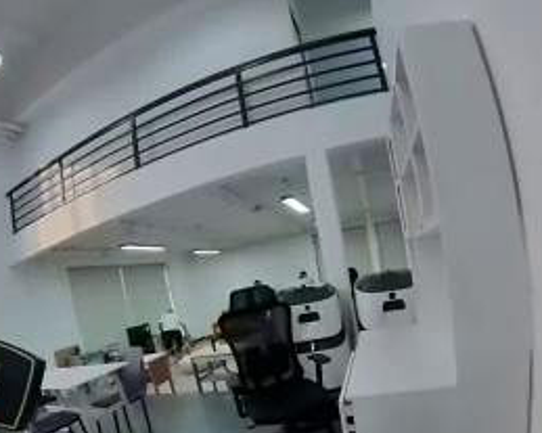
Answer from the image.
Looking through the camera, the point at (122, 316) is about 5.8 metres away.
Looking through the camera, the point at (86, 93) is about 4.6 metres away.
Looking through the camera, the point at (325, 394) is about 1.6 metres away.
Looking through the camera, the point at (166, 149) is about 4.0 metres away.
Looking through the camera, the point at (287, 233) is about 5.4 metres away.
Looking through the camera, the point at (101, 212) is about 4.1 metres away.
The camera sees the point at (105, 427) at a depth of 2.6 metres.
